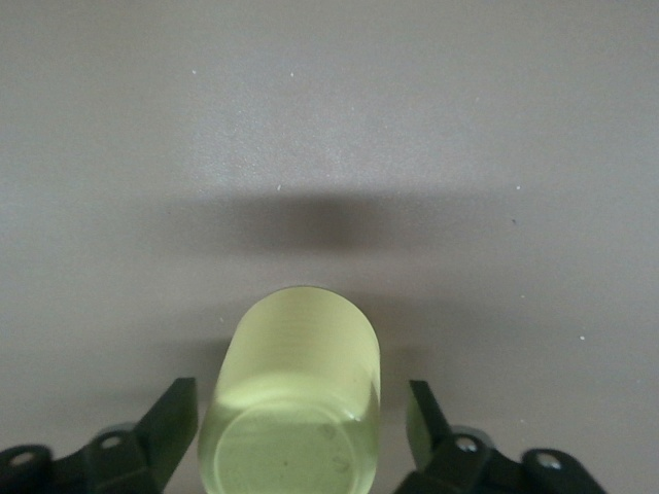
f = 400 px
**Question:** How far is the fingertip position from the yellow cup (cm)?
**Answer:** 4.6 centimetres

